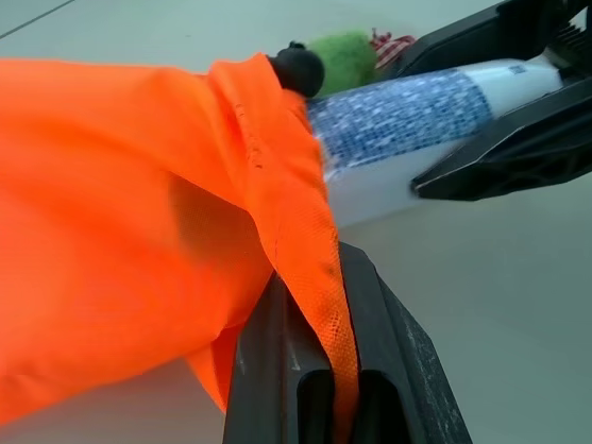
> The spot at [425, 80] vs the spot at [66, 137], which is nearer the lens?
spot at [66, 137]
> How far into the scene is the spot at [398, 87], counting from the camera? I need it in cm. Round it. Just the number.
13
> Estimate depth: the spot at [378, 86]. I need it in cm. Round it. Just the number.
13
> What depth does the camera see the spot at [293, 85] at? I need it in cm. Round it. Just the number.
13
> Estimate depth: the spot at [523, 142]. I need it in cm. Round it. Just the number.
12
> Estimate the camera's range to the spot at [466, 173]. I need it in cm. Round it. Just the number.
12
